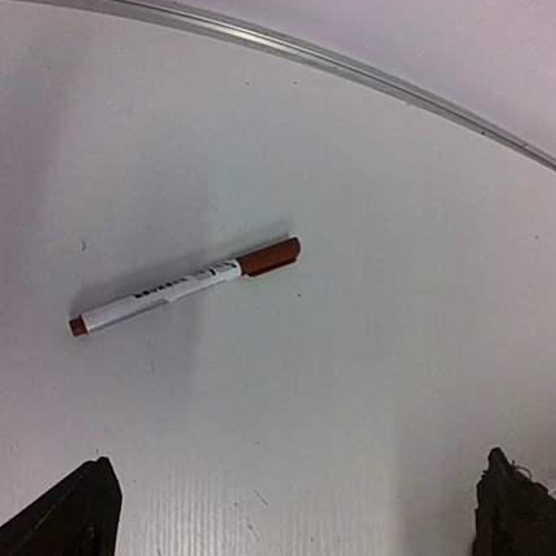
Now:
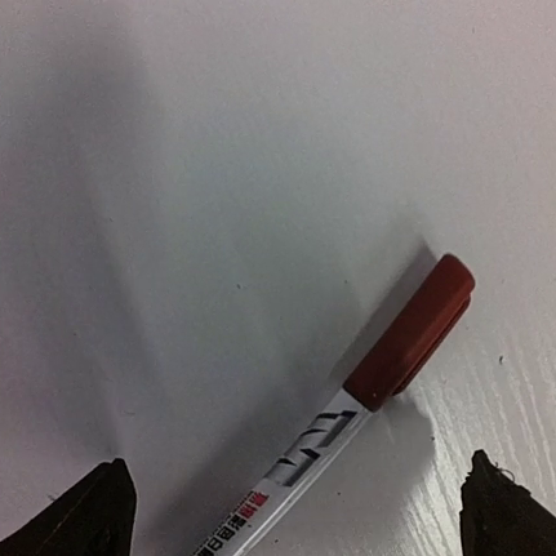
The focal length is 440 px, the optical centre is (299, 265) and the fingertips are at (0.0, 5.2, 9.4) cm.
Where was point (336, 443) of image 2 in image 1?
[225, 274]
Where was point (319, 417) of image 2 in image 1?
[222, 262]
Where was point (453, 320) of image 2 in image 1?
[285, 260]
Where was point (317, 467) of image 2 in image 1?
[213, 279]
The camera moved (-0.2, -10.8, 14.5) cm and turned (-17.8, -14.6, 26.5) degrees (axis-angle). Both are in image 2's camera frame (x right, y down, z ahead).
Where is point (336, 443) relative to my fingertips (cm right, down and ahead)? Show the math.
Match in image 1: (225, 274)
Lens distortion: small
With the camera's turn undone = (225, 274) rotated by (17.8, 14.6, -26.5) degrees = (314, 146)
Shift in y = 146 - 443 = -297 px
Pixels from centre = 146 - 265 = -119 px
Depth = (focal length × move down - pixels from centre × move ahead) / shift = (440 × (-10.8) - (-119) × 14.5) / (-297) = (-4752 - (-1725.5)) / (-297) = -3026.5 / (-297) = 10.2 cm
Right of the camera ≈ 0.9 cm
Down from the camera ≈ 4.4 cm
Offset = (right, down, depth) - fingertips = (0.9, 4.4, 10.2) - (0.0, 5.2, 9.4) = (0.9, -0.8, 0.8) cm
Is that point where the fingertips would close? maybe
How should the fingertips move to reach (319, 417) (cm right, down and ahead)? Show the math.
Match in image 1: (222, 262)
Lens distortion: small
With the camera's turn undone = (222, 262) rotated by (17.8, 14.6, -26.5) degrees = (306, 136)
Shift in y = 136 - 417 = -281 px
Pixels from centre = 136 - 265 = -129 px
Depth = (focal length × move down - pixels from centre × move ahead) / shift = (440 × (-10.8) - (-129) × 14.5) / (-281) = (-4752 - (-1870.5)) / (-281) = -2881.5 / (-281) = 10.3 cm
Right of the camera ≈ 0.5 cm
Down from the camera ≈ 3.7 cm
Offset = (right, down, depth) - fingertips = (0.5, 3.7, 10.3) - (0.0, 5.2, 9.4) = (0.5, -1.5, 0.9) cm
Is that point where the fingertips would close? maybe
